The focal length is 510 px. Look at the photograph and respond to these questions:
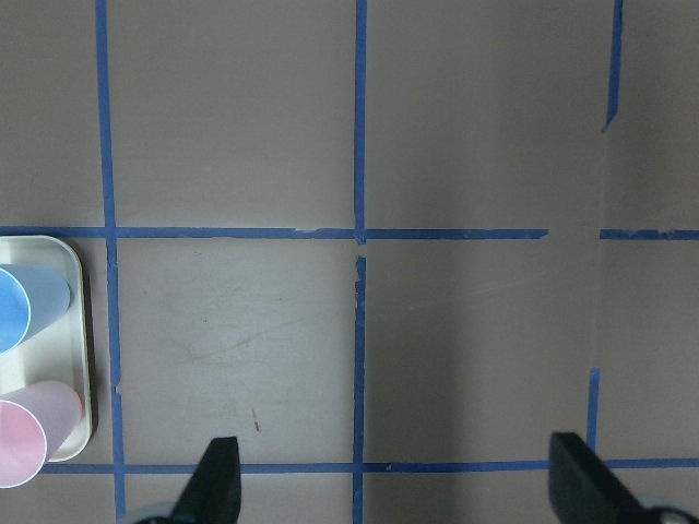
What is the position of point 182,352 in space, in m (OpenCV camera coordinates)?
(-0.166, 0.086, 0.495)

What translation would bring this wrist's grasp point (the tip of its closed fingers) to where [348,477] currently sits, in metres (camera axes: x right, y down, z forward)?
(-0.016, 0.160, 0.354)

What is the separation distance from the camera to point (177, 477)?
0.508m

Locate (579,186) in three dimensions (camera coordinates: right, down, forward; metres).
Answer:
(0.220, -0.076, 0.492)

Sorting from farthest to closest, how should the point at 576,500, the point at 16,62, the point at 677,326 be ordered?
the point at 677,326 → the point at 16,62 → the point at 576,500

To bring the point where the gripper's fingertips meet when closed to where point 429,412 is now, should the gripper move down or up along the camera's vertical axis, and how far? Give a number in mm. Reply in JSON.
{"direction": "down", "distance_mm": 92}

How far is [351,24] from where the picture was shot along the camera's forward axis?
1.535ft

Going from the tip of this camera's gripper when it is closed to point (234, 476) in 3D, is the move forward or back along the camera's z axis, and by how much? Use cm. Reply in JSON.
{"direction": "back", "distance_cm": 2.1}

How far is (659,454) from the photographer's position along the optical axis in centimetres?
52.4

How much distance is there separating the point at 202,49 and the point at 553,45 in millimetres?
327

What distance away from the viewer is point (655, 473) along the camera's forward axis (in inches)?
20.72

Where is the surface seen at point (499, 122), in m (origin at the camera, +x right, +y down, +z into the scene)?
(0.140, -0.135, 0.482)

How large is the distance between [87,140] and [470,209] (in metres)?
0.366

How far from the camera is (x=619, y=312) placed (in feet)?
1.662

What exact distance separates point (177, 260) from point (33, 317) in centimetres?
12.8

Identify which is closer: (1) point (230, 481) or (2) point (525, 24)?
(1) point (230, 481)

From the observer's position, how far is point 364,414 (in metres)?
0.508

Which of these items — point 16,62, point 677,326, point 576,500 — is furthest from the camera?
point 677,326

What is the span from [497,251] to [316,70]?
24.4 cm

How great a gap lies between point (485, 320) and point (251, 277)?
0.766 ft

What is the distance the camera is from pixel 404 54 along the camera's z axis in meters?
0.472

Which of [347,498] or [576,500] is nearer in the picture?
[576,500]

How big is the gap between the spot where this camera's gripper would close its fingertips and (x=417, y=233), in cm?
34.5

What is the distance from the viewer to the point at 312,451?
20.08 inches

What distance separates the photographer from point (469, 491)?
0.521 m

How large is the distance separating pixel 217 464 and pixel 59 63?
18.57 inches
